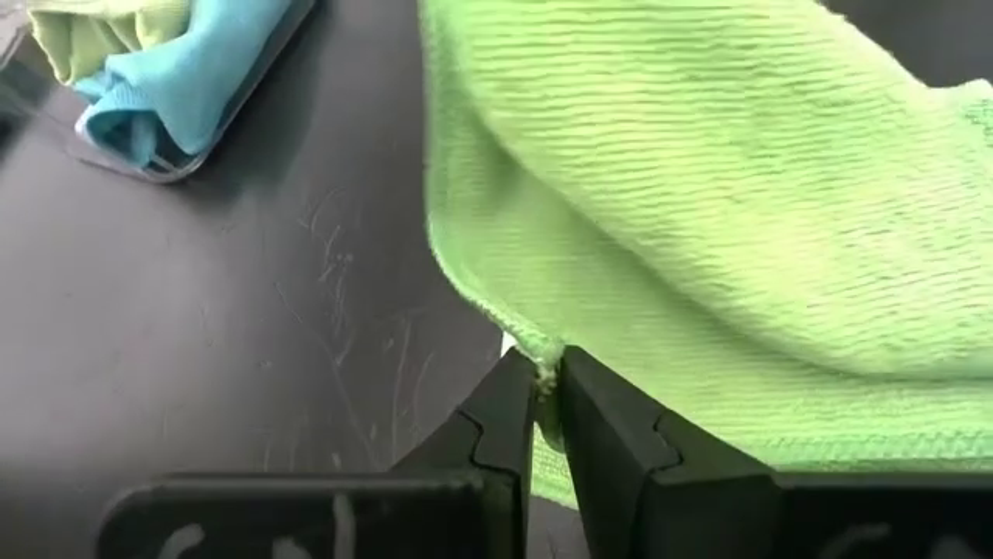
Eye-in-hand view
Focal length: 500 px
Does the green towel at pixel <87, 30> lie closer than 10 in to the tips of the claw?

nope

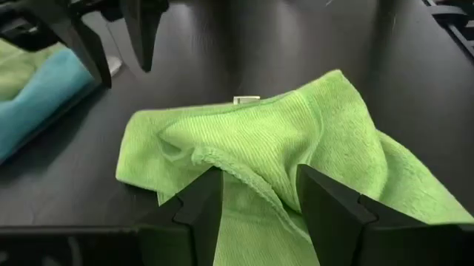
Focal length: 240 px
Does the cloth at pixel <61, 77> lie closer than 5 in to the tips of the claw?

nope

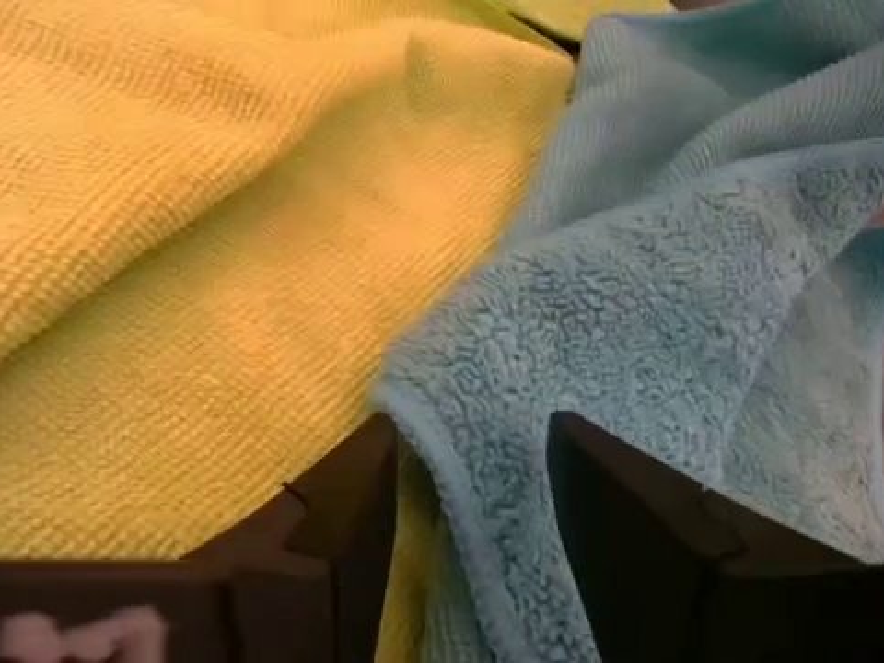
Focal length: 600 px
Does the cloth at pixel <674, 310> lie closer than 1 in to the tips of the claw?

nope

